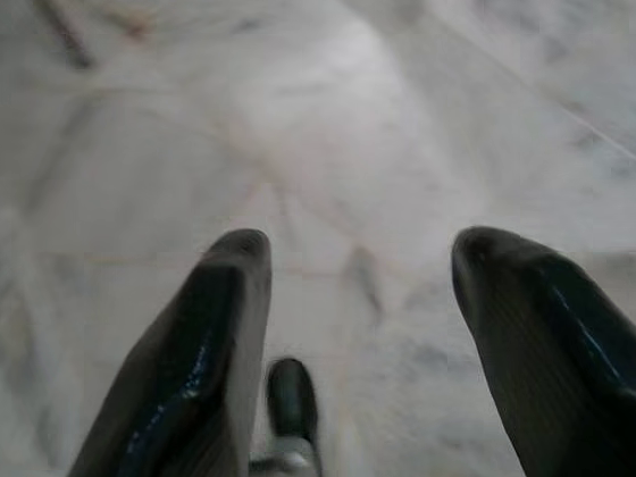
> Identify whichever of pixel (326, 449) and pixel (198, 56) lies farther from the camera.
pixel (198, 56)
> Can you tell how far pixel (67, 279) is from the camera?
about 80.8 centimeters
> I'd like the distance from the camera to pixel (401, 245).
about 71.7 centimeters
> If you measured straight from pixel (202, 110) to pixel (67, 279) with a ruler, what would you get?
about 38.7 centimeters
